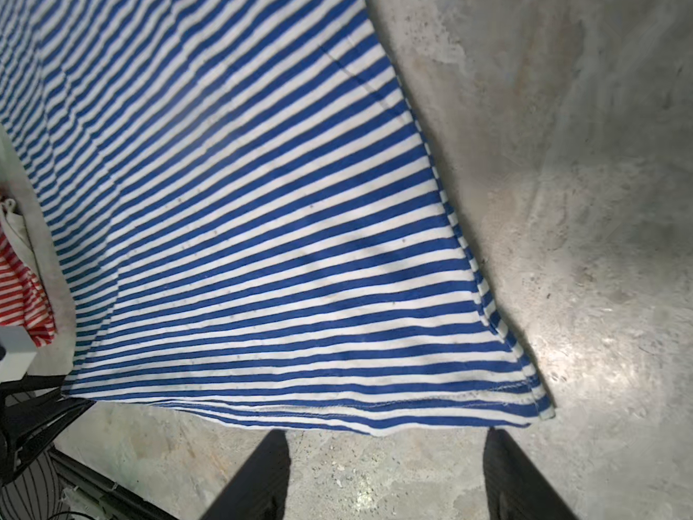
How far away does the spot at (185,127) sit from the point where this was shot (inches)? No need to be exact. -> 9
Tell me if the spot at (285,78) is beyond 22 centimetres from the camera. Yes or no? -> No
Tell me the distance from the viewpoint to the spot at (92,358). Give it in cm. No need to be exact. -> 41
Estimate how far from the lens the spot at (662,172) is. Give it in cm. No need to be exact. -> 10
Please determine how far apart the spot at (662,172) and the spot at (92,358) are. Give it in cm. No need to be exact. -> 49
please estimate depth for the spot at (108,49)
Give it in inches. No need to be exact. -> 10
